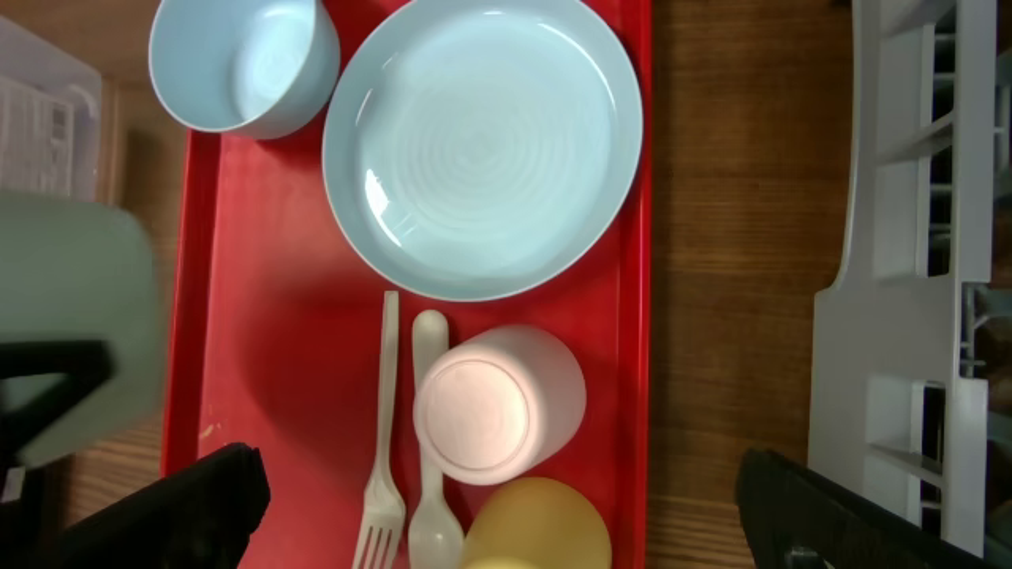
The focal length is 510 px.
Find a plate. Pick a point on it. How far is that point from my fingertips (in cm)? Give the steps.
Where the fingertips would meet: at (499, 471), depth ≈ 9.5 cm
Plate: at (483, 135), depth ≈ 30.4 cm
Ahead = object depth - fingertip depth = 30.4 - 9.5 = 20.9 cm
Right of the fingertips ≈ -1.0 cm
Down from the fingertips ≈ -12.2 cm
Straight-line distance = √(ahead² + right² + down²) = √(20.9² + (-1.0)² + (-12.2)²) = 24.2 cm
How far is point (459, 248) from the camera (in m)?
0.302
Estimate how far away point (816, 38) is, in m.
0.268
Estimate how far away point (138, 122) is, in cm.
37.8
